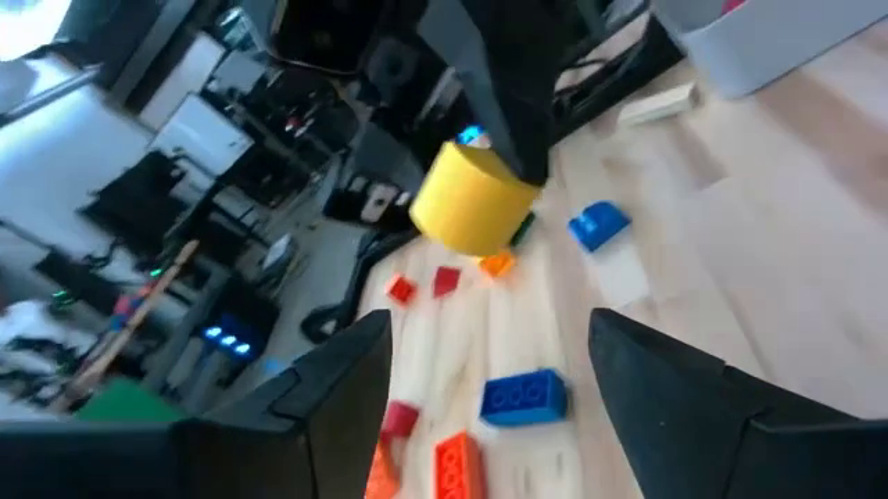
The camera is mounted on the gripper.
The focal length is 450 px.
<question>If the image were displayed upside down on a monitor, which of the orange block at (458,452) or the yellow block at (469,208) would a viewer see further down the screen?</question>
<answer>The yellow block</answer>
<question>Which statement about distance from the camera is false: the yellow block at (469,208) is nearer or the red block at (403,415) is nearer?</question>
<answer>The red block is nearer</answer>
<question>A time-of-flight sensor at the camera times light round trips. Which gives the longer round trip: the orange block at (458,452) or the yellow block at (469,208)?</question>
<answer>The orange block</answer>
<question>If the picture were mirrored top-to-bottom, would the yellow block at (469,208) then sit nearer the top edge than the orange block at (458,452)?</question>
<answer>No</answer>
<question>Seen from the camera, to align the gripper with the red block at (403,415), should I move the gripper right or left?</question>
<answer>Left</answer>
